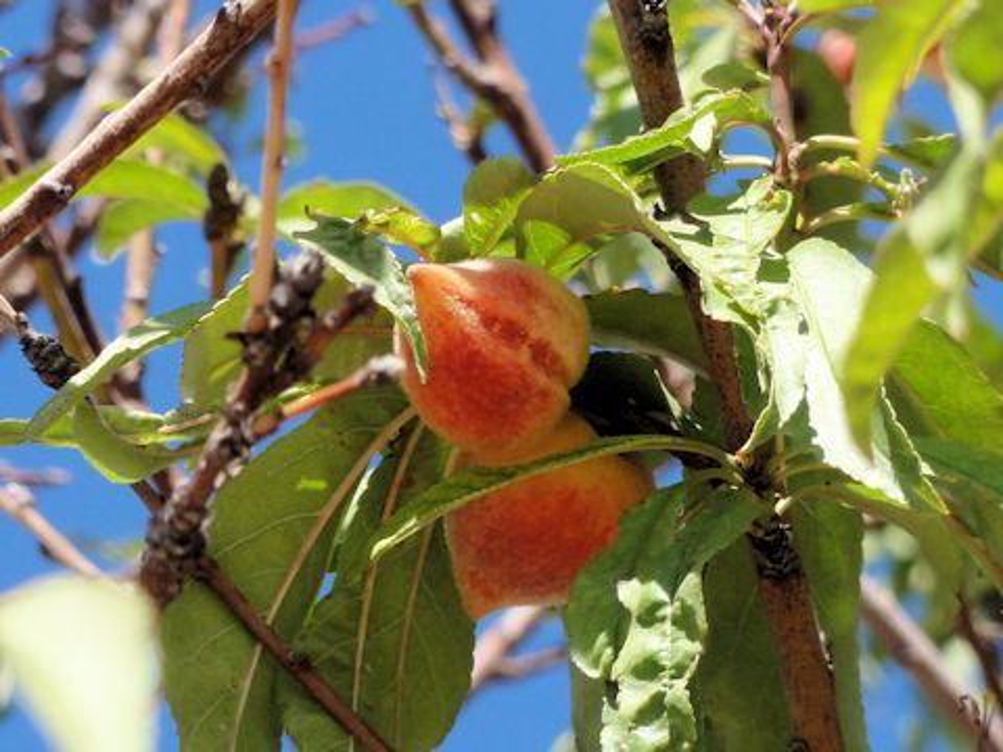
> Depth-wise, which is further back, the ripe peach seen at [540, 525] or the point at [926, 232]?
the ripe peach seen at [540, 525]
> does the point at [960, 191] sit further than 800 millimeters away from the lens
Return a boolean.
false
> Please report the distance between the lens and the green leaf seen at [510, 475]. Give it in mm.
approx. 804 millimeters
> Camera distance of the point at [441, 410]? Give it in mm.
approx. 800 millimeters
